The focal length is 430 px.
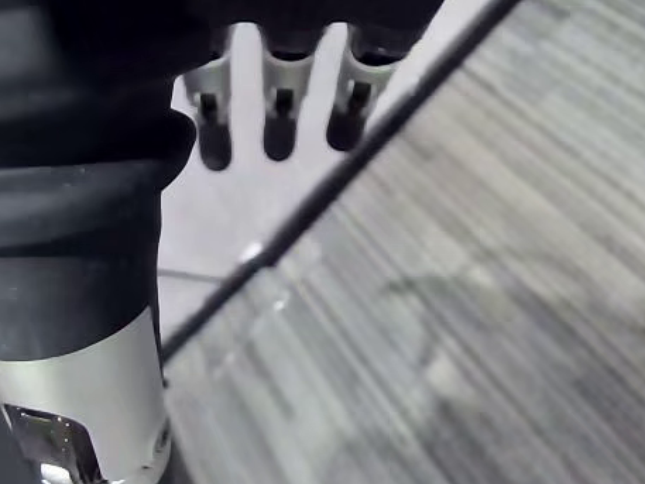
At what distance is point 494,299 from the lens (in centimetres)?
56.8

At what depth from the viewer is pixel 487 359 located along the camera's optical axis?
56.2cm

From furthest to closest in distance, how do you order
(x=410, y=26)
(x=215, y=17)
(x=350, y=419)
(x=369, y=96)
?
(x=350, y=419) > (x=369, y=96) > (x=410, y=26) > (x=215, y=17)

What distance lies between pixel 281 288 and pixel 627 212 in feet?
1.581

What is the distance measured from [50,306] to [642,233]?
1.959 ft

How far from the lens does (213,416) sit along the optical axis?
75.7 cm

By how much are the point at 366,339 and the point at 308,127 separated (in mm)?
318

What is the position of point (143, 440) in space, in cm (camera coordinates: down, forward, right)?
(3.9, 8.3, -3.6)

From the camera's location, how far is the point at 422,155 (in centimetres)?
63.9

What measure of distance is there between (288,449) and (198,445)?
195 mm

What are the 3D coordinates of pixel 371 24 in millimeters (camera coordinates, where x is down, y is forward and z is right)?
(-37, 72, 8)

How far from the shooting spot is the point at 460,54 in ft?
2.013

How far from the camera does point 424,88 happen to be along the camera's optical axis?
0.623m

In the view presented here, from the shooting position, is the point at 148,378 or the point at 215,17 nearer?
the point at 215,17

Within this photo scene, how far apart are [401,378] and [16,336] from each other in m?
0.598

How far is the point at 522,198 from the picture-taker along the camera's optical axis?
0.567 meters

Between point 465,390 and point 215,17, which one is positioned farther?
point 465,390

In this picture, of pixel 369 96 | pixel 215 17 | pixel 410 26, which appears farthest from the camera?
pixel 369 96

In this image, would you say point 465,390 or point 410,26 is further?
point 465,390

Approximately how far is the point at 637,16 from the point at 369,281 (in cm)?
47.0

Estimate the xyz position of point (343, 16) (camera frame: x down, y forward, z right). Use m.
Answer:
(-0.036, 0.066, 0.003)

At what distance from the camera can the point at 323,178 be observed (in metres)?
0.656

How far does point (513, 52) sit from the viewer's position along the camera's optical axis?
596 mm
